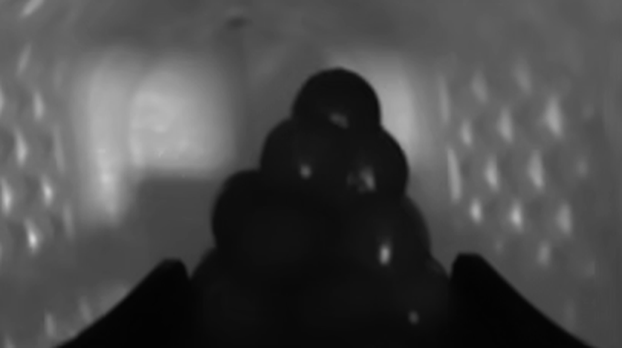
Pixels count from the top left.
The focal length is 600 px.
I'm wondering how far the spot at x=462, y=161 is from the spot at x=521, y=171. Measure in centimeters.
3.2
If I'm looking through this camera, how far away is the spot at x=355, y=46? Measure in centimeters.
21.6
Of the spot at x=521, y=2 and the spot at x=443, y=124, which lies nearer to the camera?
spot at x=521, y=2
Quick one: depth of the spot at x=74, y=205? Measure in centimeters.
20.0
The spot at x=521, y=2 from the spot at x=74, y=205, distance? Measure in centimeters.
16.2
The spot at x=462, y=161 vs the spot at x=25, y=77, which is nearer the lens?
spot at x=25, y=77
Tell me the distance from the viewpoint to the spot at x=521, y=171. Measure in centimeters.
17.3
